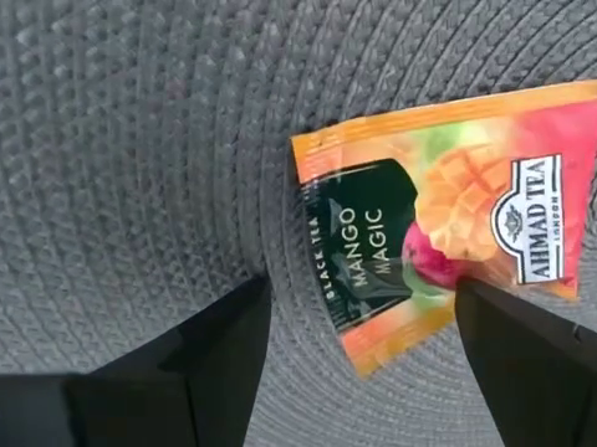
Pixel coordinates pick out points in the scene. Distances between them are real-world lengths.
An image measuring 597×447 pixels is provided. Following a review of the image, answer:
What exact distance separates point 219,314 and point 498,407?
0.06 meters

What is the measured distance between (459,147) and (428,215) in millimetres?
18

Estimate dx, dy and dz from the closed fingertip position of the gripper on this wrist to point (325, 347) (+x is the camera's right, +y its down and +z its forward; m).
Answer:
(-0.010, 0.018, 0.015)

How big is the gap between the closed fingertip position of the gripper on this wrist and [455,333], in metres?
0.04

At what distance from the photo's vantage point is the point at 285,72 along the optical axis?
3.28 inches

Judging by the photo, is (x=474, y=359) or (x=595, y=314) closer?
(x=474, y=359)

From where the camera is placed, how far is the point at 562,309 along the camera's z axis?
0.14 m

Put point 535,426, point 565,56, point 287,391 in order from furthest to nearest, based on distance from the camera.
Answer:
point 287,391, point 565,56, point 535,426

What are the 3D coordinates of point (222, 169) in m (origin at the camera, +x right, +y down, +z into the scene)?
(-0.017, -0.012, 0.090)

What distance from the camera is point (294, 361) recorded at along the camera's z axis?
124 millimetres

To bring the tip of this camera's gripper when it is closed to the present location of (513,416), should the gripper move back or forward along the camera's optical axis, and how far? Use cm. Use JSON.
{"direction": "back", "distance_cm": 3.2}

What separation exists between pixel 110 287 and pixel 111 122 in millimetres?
41

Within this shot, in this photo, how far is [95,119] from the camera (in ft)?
0.27

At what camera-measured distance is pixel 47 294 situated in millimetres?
99

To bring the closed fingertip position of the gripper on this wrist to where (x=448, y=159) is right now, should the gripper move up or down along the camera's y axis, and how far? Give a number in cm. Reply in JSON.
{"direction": "up", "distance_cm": 3.5}

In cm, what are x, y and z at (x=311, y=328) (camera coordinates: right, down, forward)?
(0.4, 3.1, 11.8)

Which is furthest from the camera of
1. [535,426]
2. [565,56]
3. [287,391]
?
[287,391]

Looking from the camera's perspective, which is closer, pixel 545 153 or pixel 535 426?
pixel 535 426

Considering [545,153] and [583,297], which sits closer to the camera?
[545,153]

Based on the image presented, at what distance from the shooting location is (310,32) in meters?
0.08

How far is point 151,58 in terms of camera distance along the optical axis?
79mm

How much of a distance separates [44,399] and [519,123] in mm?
100

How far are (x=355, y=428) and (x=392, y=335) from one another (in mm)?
62

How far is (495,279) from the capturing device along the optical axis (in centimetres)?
10.4

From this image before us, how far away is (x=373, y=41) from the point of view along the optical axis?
0.08 meters

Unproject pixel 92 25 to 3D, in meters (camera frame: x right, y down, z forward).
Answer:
(-0.037, -0.035, 0.075)

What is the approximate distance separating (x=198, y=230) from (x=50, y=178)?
0.03 meters
